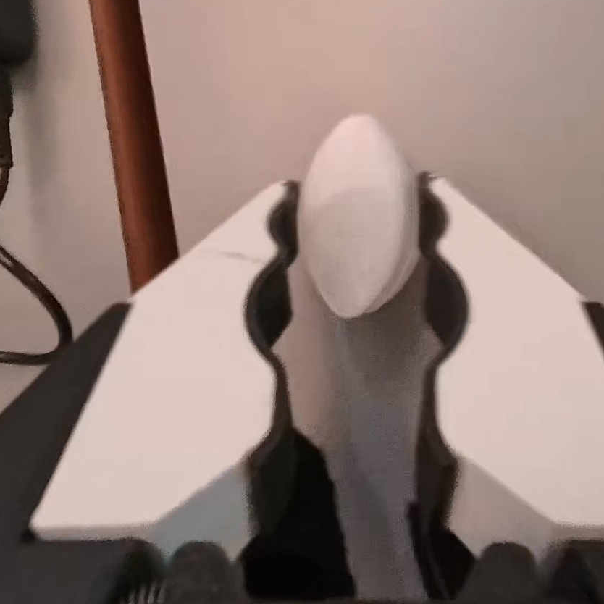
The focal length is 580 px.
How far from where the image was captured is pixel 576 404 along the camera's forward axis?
7.5 centimetres

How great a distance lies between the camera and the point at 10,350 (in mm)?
196

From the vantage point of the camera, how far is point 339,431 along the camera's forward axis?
16.9cm

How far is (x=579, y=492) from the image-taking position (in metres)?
0.07

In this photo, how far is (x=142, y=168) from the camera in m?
0.18

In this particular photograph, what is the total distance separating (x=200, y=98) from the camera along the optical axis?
176mm

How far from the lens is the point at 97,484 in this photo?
7.2cm

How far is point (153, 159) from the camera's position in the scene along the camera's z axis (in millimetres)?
184

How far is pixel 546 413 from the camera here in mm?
74
